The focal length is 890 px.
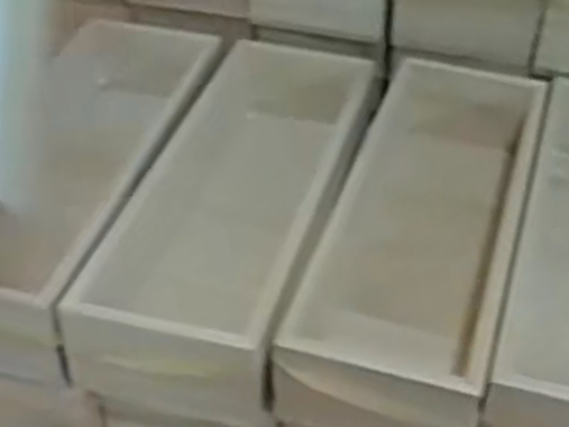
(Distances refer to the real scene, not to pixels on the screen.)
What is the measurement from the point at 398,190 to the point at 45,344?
0.810ft

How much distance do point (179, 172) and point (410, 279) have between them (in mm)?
165

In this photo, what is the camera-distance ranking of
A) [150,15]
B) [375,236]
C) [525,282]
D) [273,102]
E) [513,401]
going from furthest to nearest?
1. [150,15]
2. [273,102]
3. [375,236]
4. [525,282]
5. [513,401]

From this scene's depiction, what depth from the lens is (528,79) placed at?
62.2cm

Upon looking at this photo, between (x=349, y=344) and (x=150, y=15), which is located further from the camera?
(x=150, y=15)

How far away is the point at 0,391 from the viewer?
19.90 inches

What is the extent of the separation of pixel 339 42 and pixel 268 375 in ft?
1.013

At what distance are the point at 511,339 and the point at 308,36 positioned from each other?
323mm

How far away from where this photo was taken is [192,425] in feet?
1.627

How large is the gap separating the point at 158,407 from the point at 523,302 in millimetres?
202

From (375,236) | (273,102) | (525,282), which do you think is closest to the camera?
(525,282)

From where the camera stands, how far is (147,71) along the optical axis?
66.6 cm

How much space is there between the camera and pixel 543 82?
60.5 cm

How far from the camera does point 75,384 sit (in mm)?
478

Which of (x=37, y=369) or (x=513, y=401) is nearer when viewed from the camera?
(x=513, y=401)

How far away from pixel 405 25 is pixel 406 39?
0.011 meters

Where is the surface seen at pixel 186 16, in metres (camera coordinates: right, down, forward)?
(-0.076, -0.154, 0.702)

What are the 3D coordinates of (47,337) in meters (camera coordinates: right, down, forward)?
(-0.120, 0.063, 0.455)

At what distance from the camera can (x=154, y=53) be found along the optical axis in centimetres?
65.6

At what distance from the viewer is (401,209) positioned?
581 mm

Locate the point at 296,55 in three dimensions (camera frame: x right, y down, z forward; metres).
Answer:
(0.009, -0.112, 0.634)

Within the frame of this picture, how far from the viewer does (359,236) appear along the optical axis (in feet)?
1.826

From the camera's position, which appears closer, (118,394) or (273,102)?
(118,394)
